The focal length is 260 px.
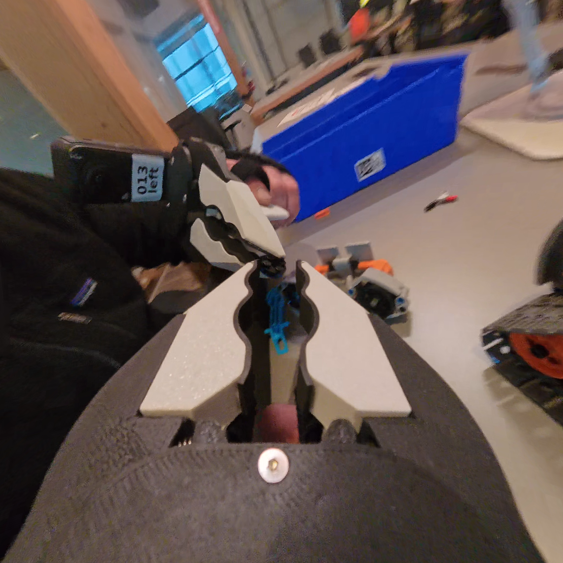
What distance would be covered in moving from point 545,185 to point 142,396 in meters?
0.38

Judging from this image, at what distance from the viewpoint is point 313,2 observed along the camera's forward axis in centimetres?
462.6

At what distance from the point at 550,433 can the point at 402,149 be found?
0.38 meters

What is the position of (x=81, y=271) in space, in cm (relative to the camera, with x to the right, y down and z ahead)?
(-24.7, -1.1, 31.3)

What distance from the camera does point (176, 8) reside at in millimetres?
4459

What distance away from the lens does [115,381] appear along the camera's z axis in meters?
0.07

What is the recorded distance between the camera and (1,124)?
9.177 ft

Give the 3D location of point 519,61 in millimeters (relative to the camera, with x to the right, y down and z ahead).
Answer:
(444, -409, 501)

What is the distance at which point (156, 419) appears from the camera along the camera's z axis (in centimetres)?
6.0

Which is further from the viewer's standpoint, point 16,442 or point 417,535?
point 16,442

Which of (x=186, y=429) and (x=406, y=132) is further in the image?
(x=406, y=132)

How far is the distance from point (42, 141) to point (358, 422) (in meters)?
4.55

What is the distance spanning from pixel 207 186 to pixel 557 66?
60.0 centimetres

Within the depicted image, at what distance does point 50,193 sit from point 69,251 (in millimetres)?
84

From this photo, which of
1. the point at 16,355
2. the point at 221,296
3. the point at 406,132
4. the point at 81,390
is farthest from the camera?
the point at 406,132

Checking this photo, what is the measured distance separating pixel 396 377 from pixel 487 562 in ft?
0.12

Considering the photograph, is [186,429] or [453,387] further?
[453,387]

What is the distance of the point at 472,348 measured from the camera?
0.18 metres

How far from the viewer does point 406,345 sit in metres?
0.08

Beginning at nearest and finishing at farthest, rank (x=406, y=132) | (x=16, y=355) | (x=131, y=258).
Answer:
(x=16, y=355) → (x=406, y=132) → (x=131, y=258)

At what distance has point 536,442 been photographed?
0.14 m

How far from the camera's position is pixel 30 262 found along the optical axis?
275 mm

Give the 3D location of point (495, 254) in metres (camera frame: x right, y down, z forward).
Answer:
(0.187, -0.023, 0.230)
